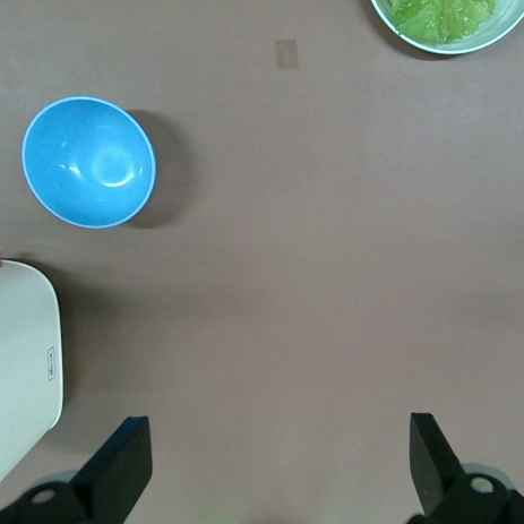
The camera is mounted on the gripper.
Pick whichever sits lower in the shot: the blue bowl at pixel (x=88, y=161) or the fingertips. the fingertips
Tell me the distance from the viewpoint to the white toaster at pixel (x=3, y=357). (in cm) 43.5
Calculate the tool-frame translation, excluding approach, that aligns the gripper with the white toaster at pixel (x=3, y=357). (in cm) 29.7 to the left, 6.1 down
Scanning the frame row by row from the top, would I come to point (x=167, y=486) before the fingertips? no
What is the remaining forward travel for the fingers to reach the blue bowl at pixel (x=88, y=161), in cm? 34.4
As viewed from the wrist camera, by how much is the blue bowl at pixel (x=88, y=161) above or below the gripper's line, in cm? 14.2 up
